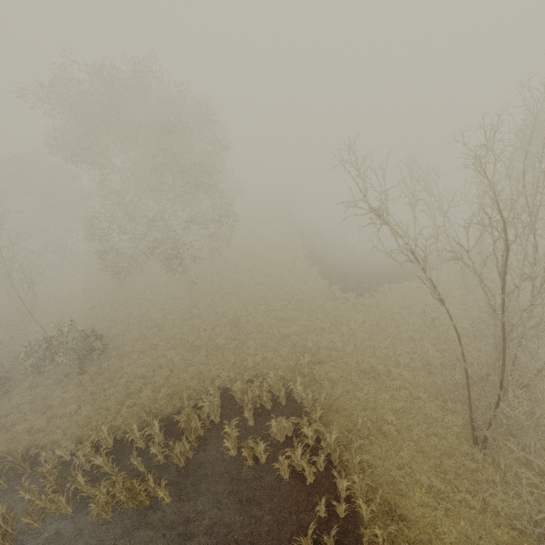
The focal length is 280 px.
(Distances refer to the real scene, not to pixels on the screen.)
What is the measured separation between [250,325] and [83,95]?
786 inches

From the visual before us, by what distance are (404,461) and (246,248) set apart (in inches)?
1027

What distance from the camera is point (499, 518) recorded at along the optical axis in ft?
29.5

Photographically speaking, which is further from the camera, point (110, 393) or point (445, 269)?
point (445, 269)

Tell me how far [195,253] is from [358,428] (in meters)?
26.7

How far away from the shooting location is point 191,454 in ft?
40.9

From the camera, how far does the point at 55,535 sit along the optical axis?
10798mm

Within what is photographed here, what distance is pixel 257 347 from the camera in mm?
17895

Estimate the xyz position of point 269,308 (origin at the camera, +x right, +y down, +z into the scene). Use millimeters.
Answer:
(-271, 2743, 21353)

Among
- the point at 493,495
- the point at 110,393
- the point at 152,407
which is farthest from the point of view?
the point at 110,393

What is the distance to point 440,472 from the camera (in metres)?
10.6

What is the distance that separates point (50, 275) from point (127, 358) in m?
24.8

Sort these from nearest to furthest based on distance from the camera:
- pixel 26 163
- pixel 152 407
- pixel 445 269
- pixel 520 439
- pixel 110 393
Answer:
pixel 520 439
pixel 152 407
pixel 110 393
pixel 445 269
pixel 26 163

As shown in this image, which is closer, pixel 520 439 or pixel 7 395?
pixel 520 439

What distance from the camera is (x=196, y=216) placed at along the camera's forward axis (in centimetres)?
2321

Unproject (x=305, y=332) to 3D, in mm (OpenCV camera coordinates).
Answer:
(2225, 4050, 18745)

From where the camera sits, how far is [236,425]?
13666 millimetres

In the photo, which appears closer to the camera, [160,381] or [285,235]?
[160,381]

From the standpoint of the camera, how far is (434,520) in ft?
30.4

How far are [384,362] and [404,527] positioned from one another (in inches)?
283
